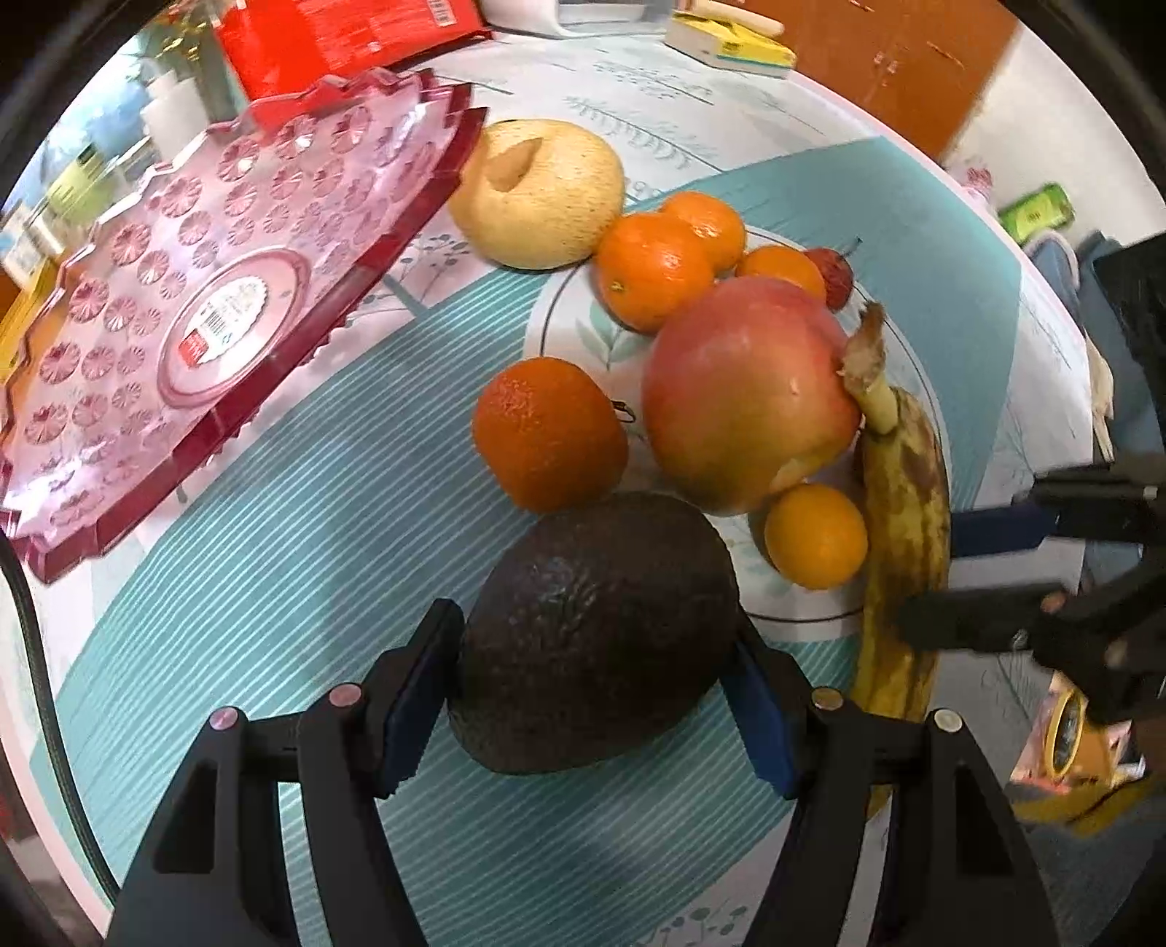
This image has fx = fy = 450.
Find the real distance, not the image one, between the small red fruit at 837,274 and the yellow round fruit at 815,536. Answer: 126 millimetres.
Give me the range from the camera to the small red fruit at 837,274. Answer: 158 millimetres.
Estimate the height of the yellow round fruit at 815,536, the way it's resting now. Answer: 33 millimetres.
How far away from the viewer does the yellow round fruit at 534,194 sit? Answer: 126 millimetres.
